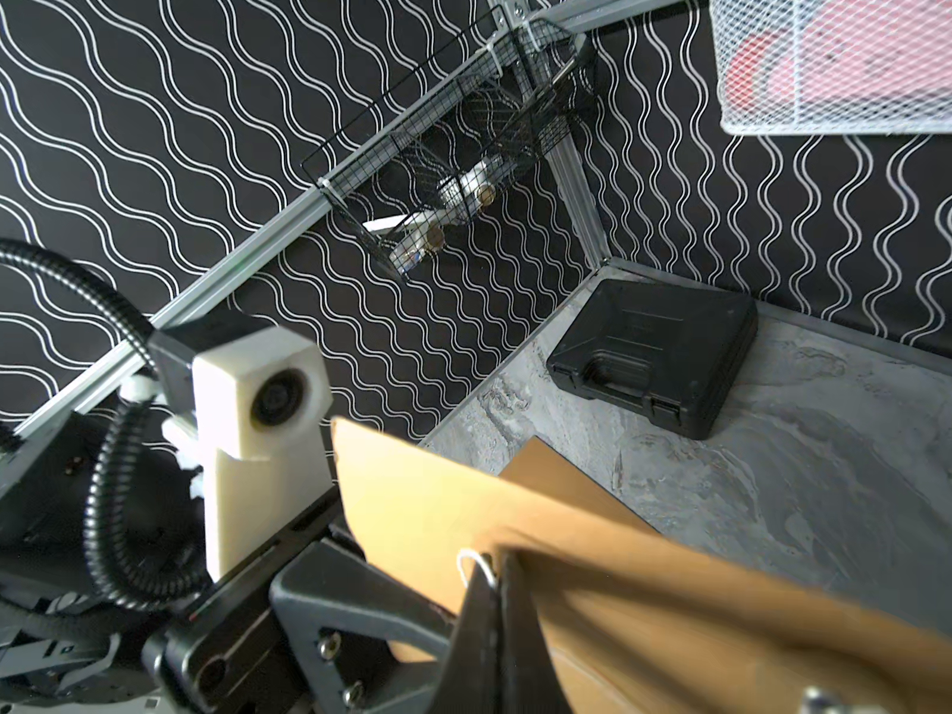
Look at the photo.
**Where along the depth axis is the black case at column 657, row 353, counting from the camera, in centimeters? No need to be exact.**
The camera is 53 centimeters from the black case at column 657, row 353.

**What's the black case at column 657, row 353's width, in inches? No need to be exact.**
Something like 9 inches.

